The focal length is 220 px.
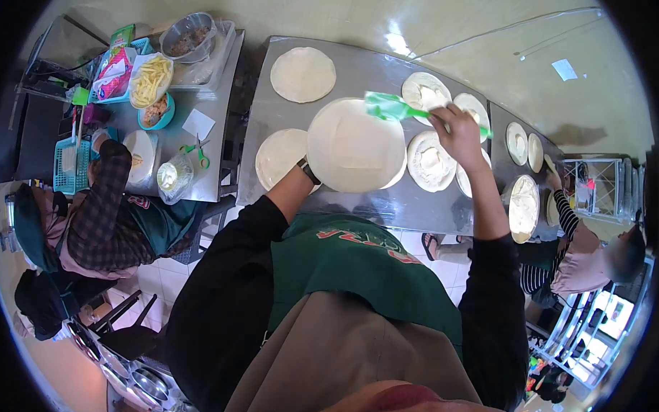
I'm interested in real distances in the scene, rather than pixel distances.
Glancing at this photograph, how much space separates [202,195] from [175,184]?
0.093 meters

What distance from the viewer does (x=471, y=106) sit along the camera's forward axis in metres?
0.649

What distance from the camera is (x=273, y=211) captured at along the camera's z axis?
417 millimetres

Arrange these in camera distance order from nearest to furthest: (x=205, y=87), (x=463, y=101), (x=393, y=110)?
(x=393, y=110), (x=205, y=87), (x=463, y=101)

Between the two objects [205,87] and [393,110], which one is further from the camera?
[205,87]

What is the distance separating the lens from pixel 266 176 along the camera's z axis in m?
0.611

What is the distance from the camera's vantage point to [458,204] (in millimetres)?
739

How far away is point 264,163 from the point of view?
60.5 centimetres

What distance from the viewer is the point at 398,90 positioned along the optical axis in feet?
2.124

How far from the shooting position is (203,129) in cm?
54.9

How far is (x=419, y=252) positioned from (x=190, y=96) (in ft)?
5.096

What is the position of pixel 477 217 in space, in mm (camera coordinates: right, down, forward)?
(266, 22, 331)

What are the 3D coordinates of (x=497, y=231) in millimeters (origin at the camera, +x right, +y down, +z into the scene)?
(296, 46, 305)

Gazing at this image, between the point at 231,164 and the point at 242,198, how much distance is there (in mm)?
232

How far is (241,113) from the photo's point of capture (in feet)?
2.573

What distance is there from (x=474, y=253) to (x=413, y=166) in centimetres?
38.1

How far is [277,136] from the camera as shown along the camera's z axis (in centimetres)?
59.9

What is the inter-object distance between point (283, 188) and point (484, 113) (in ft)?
2.675

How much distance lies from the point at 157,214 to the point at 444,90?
3.721 feet

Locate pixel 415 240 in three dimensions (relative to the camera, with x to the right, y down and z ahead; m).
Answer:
(0.577, 0.230, 1.391)

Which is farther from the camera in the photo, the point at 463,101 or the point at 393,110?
the point at 463,101

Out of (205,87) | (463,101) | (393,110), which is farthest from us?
(463,101)
